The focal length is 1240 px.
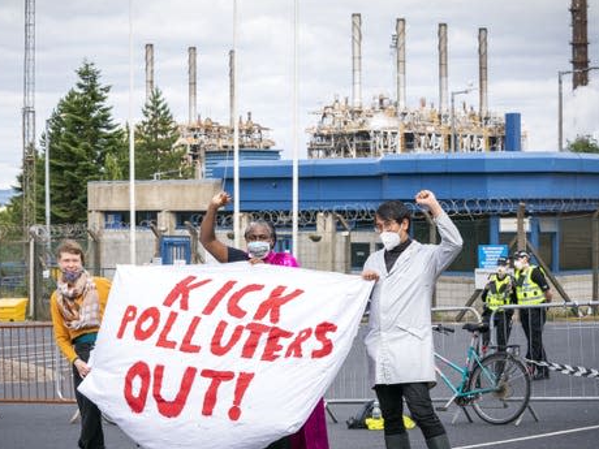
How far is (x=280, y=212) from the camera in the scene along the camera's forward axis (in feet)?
160

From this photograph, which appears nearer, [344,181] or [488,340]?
[488,340]

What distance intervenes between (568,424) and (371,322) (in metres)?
5.28

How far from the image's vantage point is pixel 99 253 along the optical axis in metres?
33.8

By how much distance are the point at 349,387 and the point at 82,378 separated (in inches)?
281

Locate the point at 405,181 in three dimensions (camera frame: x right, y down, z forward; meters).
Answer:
(3.75, -1.52, 44.08)

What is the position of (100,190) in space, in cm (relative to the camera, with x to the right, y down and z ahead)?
(-941, -161, 5848)

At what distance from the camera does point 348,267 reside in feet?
104

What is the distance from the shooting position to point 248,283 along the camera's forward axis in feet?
28.5

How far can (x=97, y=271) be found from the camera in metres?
33.0

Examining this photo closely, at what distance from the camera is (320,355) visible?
334 inches

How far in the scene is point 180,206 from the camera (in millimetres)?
54099

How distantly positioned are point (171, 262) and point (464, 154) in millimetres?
11350

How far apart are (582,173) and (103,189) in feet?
79.8

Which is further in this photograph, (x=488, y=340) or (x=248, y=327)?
(x=488, y=340)

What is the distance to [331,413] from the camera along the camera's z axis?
1440cm

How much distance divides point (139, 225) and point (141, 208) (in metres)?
1.08

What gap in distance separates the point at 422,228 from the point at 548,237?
4120 mm

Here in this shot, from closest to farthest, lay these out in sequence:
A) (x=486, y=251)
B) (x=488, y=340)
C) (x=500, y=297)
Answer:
(x=488, y=340), (x=500, y=297), (x=486, y=251)

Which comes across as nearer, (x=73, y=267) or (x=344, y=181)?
(x=73, y=267)

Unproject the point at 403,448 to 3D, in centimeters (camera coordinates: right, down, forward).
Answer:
(72, 155, 861)

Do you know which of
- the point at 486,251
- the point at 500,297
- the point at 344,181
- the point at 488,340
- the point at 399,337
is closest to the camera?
the point at 399,337

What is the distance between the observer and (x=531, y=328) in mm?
16036
